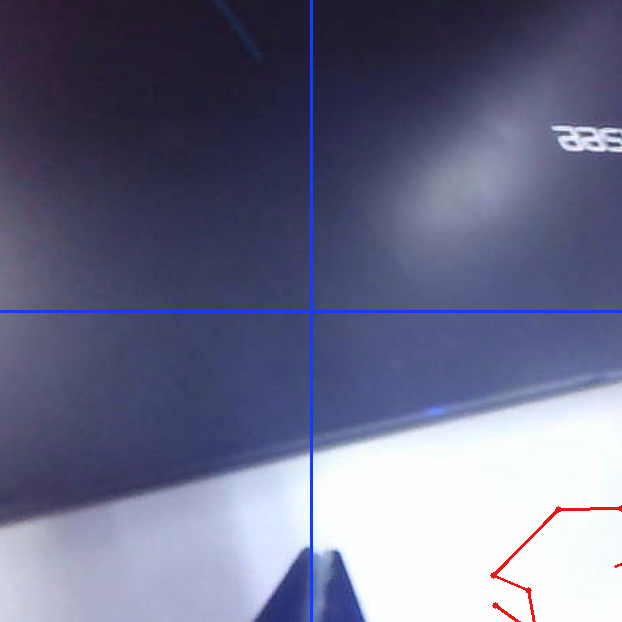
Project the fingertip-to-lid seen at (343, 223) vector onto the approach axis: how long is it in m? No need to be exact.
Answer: 0.08 m
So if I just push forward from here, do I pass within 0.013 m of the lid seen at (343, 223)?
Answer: nope
